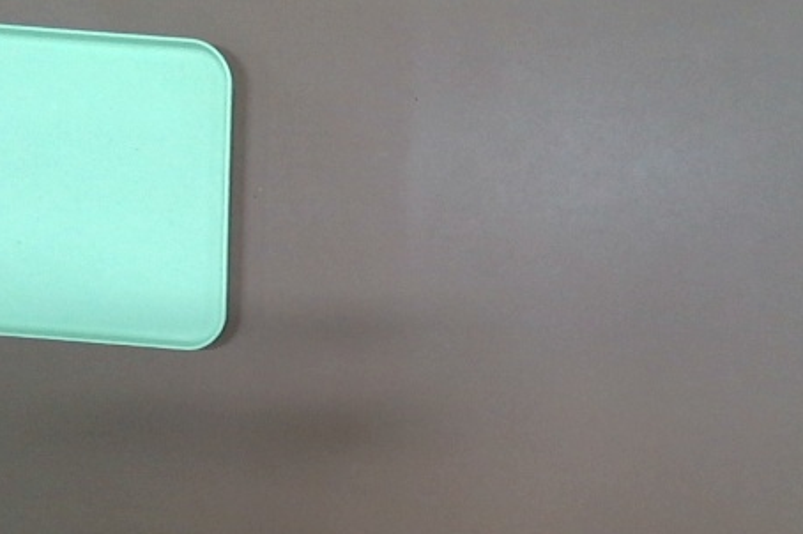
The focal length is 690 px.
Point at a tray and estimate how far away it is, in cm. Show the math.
Pixel: (57, 160)
Endpoints: (41, 336), (65, 31)
Size in pixels = √((65 − 41)² + (336 − 31)²) = 306 px
Real size ≈ 26.6 cm
Distance from the camera = focal length × real size ÷ size in pixels = 690 × 26.6 ÷ 306 = 60.0 cm
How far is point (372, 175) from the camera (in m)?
0.593
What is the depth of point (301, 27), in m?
0.573
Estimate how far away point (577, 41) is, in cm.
57.0
